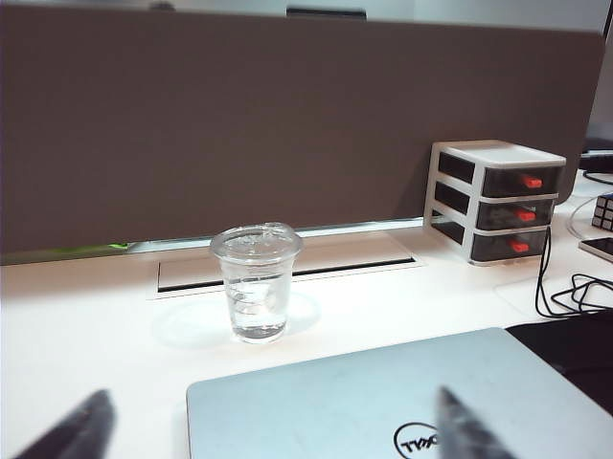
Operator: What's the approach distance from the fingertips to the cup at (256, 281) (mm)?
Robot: Still 284mm.
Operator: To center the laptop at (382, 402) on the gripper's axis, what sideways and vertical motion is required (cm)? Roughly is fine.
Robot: You'd move 6cm right and 22cm down.
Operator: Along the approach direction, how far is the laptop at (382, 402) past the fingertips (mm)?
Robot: That'd be 180mm.
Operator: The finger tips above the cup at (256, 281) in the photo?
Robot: No.
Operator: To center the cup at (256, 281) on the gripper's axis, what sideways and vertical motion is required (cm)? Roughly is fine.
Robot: Move 5cm left and 17cm down.
